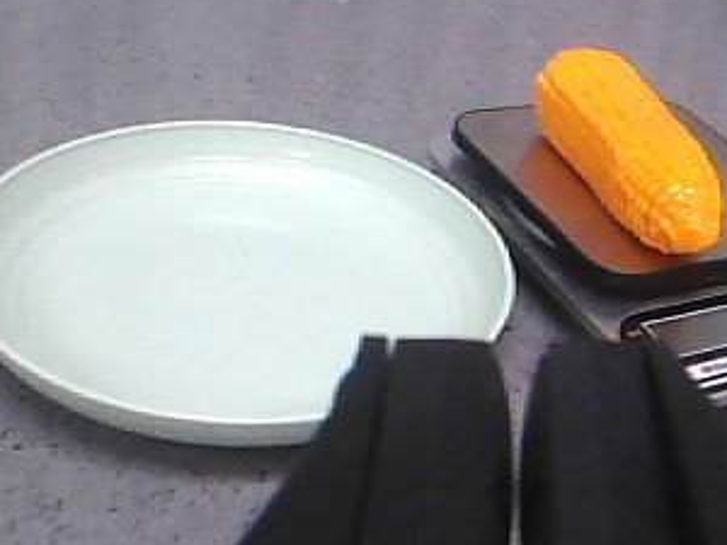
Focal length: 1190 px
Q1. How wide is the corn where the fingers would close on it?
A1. 4.5 cm

